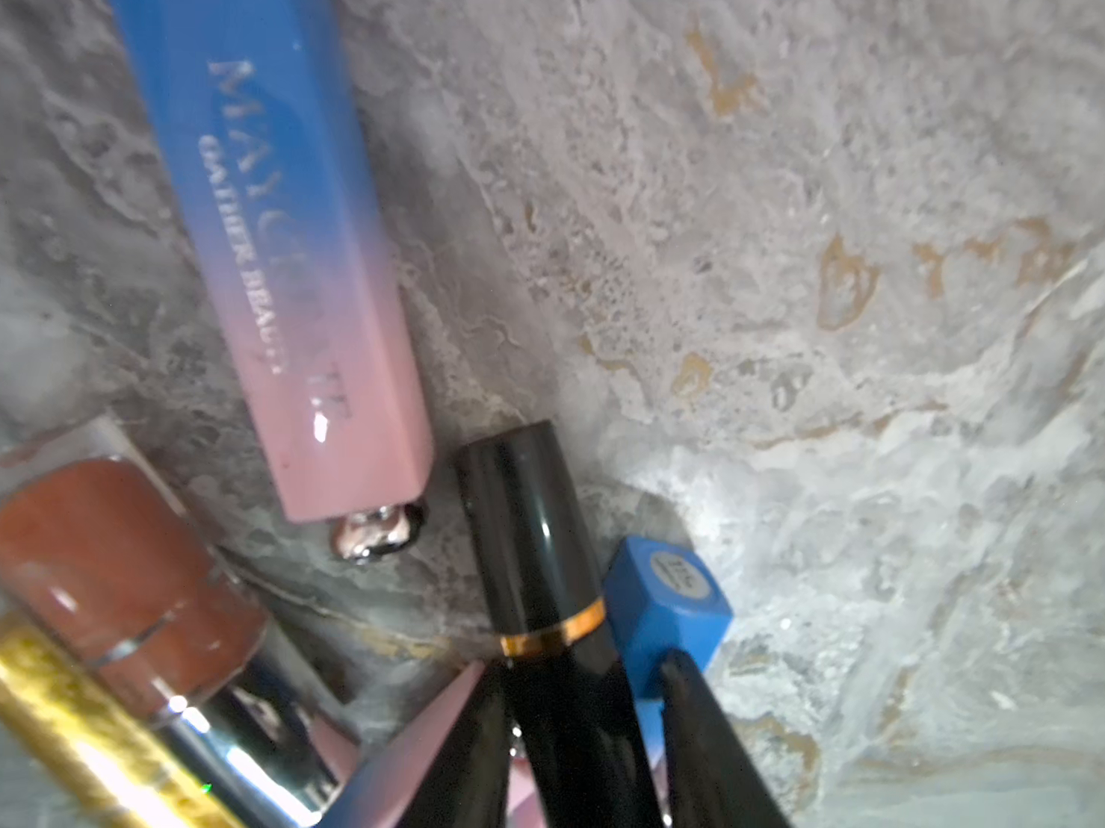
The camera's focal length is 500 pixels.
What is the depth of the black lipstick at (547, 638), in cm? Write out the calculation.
Real size ≈ 1.7 cm
Edge pixels: (502, 650), (605, 623)
Size in pixels = √((605 - 502)² + (650 - 623)²) = 106 px
Depth = focal length × real size / size in pixels = 500 × 1.7 / 106 = 8.0 cm
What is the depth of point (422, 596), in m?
0.101
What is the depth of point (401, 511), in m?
0.080
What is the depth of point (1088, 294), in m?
0.105
